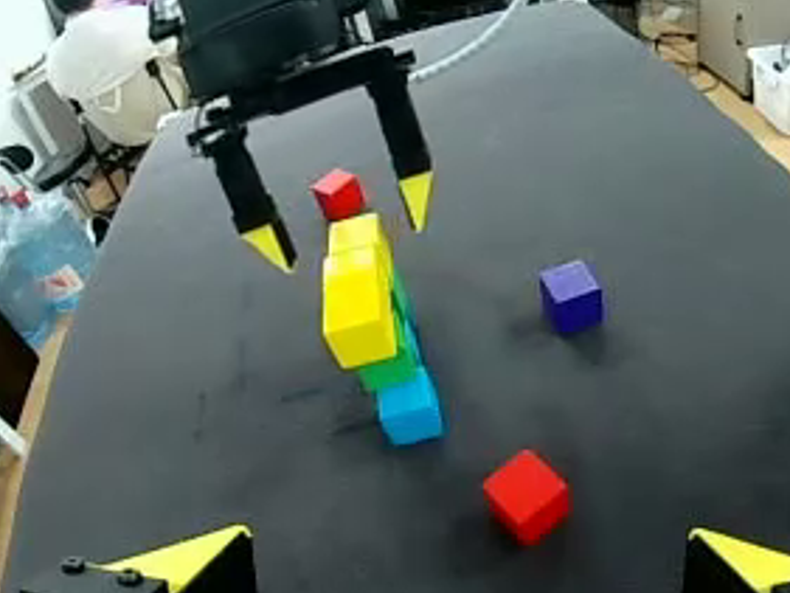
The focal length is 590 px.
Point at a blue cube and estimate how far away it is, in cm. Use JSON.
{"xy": [411, 414], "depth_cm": 32.2}
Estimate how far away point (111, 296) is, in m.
0.515
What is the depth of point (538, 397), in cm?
34.6
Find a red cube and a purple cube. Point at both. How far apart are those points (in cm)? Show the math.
Red cube: pixel (529, 498), depth: about 27.2 cm
Purple cube: pixel (566, 288), depth: about 36.0 cm
Difference across the image: about 10.9 cm
Depth difference = 36.0 - 27.2 = 8.8 cm
Distance = sqrt(difference across the image^2 + depth difference^2) = sqrt(10.9^2 + 8.8^2) = 14.0 cm
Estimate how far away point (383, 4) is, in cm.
245.5
